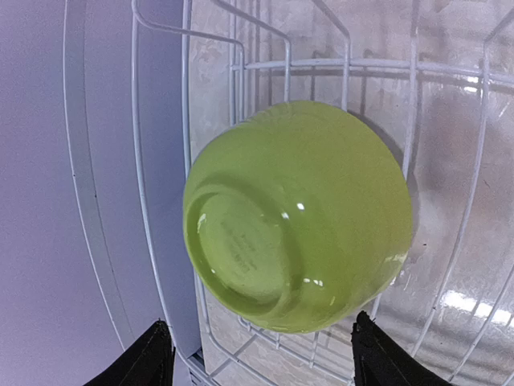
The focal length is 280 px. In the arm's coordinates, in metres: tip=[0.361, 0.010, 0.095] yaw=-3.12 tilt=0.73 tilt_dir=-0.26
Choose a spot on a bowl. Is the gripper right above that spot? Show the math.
Bowl: at (299, 212)
Spot straight below the gripper: (273, 323)
Gap right in the image ~ 0.006 m
Gap up in the image ~ 0.045 m
Image right, in the arm's axes = (cos(yaw), sin(yaw)) = (cos(-3.12), sin(-3.12)) = (-1.000, -0.022)
Image up, in the arm's axes = (-sin(yaw), cos(yaw)) = (0.022, -1.000)
Move = gap right * image right + gap up * image up = 0.006 * (-1.000, -0.022) + 0.045 * (0.022, -1.000) = (-0.005, -0.045) m
New position = tip + move = (0.361, 0.010) + (-0.005, -0.045) = (0.356, -0.035) m
Distance to move = sqrt((-0.005)**2 + (-0.045)**2) = 0.045 m
Lined up (within 0.02 m)? 0.045 >= 0.02, so no
